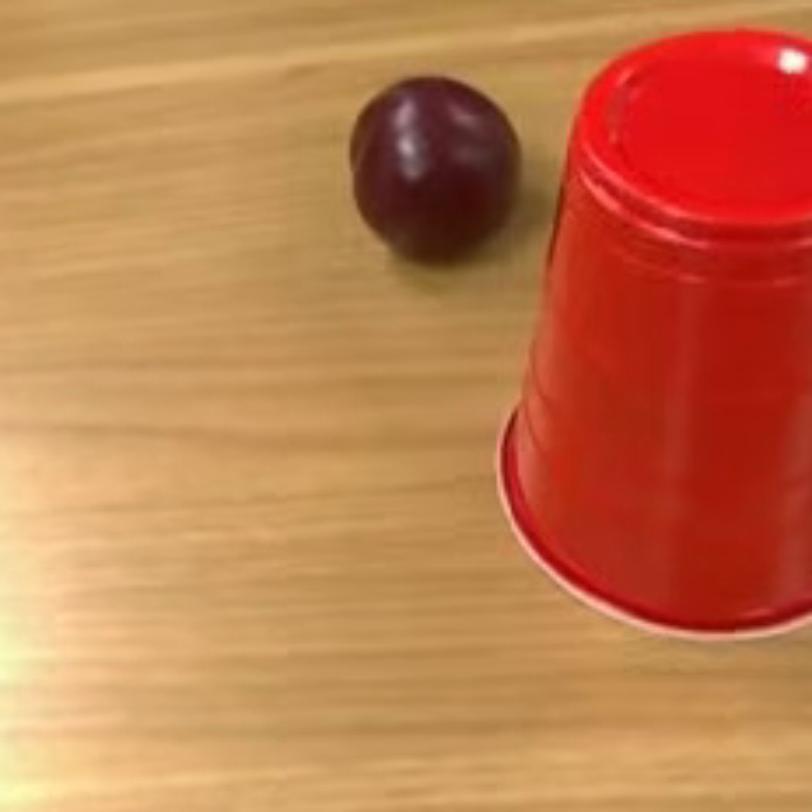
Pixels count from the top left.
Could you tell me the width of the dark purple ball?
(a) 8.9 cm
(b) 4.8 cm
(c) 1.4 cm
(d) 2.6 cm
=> b
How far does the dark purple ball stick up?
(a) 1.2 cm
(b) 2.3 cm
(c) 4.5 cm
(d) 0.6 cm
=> c
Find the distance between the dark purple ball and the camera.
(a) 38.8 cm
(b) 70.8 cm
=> a
